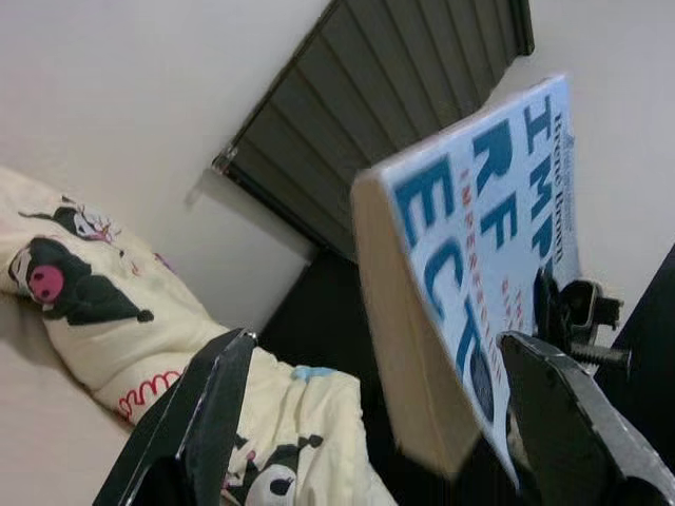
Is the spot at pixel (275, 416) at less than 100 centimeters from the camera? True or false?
True
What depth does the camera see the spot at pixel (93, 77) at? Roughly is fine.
90 centimeters
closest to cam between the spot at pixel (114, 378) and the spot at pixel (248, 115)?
The spot at pixel (114, 378)
